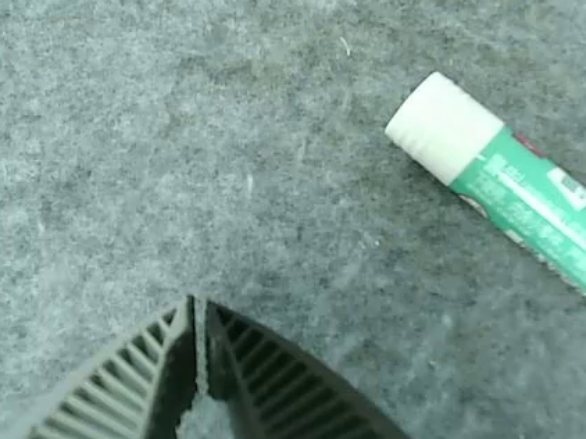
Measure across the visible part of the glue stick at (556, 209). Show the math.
Actual size: about 1.8 cm
Endpoints: (526, 246), (578, 183)
Size in the image = sqrt((578 - 526)^2 + (246 - 183)^2) = 82 px
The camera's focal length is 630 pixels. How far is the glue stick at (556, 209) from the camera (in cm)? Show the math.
Distance = focal length * actual size / size in the image = 630 * 1.8 / 82 = 13.8 cm
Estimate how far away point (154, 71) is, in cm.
17.0
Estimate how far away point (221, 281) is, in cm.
15.5
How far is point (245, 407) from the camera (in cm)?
9.9
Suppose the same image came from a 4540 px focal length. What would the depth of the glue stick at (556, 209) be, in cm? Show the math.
Distance = focal length * actual size / size in the image = 4540 * 1.8 / 82 = 99.7 cm
